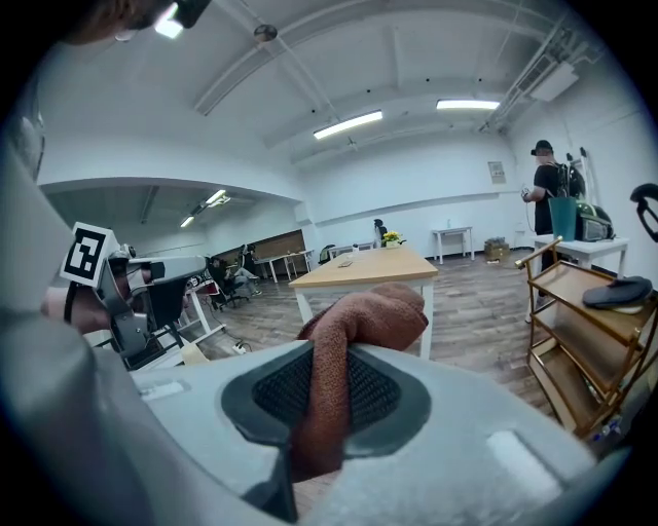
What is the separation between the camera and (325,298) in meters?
2.547

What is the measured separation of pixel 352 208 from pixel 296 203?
1498 mm

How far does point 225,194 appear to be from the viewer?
3664 mm

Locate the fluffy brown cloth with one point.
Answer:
(360,317)

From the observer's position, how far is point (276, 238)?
477.8 centimetres

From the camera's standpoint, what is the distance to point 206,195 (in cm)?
366.0

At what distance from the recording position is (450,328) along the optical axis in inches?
45.23

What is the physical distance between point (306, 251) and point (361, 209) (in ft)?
5.722

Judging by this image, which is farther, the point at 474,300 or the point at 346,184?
the point at 346,184

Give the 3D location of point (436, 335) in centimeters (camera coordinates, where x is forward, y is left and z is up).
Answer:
(113.0, -91.1, -61.2)

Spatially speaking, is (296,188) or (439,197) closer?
(439,197)

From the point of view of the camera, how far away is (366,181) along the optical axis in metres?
3.422

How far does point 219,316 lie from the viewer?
2474mm

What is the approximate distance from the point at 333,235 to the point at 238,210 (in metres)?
3.763

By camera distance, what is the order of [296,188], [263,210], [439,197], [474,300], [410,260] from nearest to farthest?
[410,260] < [474,300] < [439,197] < [296,188] < [263,210]

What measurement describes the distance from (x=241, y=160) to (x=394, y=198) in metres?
3.260

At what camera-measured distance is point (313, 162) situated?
3.634 m

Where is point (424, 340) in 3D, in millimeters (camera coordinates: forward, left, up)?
(717, -500, -408)
